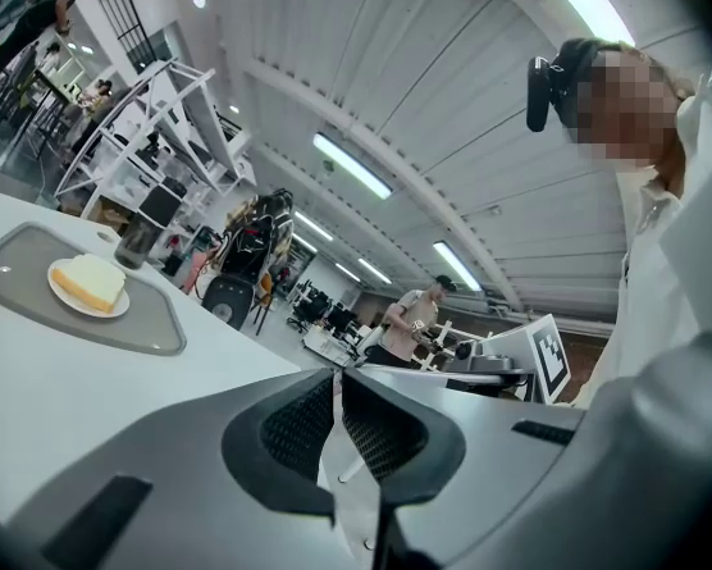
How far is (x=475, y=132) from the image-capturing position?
1.344m

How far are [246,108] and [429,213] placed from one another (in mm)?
3335

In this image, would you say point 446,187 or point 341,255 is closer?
point 446,187

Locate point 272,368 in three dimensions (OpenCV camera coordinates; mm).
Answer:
(-222, 229, 477)

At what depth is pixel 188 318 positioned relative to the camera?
0.377 metres

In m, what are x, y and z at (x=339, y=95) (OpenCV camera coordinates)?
(-0.132, -2.126, 1.614)

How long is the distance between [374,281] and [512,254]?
3.128 meters

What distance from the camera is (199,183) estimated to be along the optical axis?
1.813 meters

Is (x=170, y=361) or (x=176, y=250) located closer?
(x=170, y=361)

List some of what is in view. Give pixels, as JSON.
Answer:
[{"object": "bread", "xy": [89, 281]}, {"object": "plate", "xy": [67, 297]}]

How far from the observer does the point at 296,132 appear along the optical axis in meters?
2.498

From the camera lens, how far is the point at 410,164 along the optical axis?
2.129 metres

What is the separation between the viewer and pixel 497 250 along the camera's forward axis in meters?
2.570

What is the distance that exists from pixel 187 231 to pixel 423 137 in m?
3.523

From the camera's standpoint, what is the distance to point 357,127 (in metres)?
1.843

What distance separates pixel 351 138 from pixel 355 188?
128.7 cm

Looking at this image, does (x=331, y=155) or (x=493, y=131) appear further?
(x=331, y=155)

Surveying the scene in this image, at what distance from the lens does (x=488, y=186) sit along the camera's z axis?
1783 millimetres
